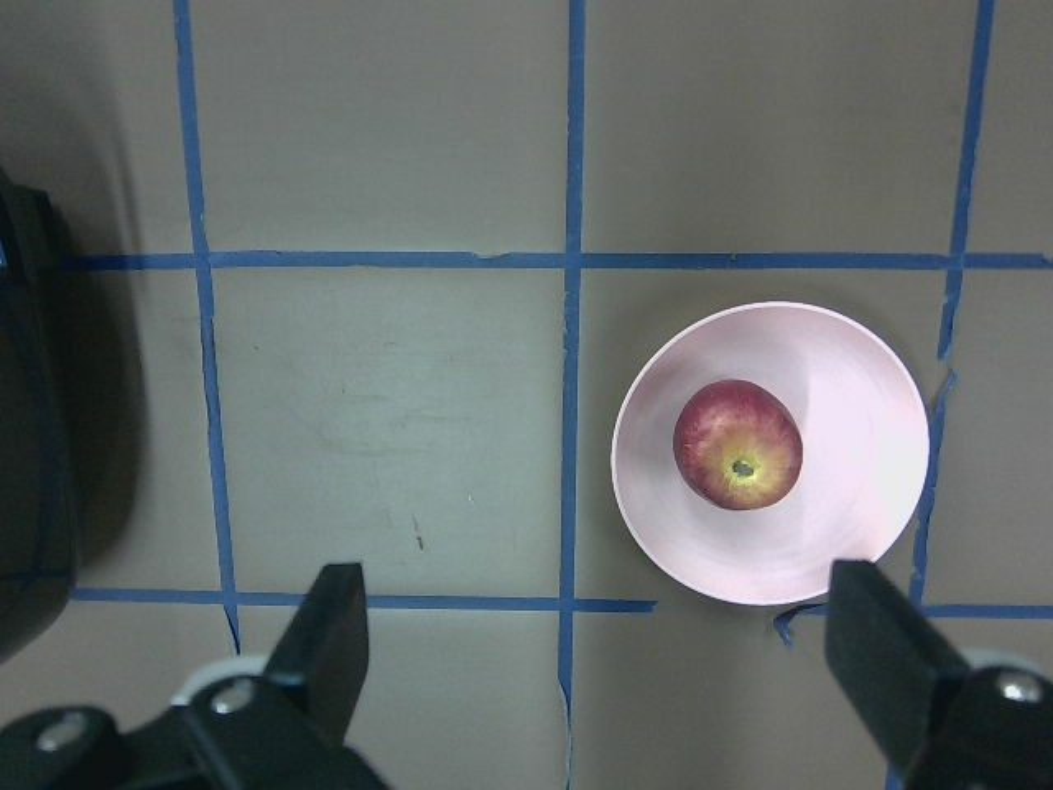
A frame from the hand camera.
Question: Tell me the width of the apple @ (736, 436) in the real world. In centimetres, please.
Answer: 7 centimetres

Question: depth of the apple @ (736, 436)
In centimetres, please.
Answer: 43 centimetres

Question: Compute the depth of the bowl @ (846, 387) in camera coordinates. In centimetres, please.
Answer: 49 centimetres

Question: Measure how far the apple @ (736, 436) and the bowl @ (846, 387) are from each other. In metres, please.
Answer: 0.11 metres

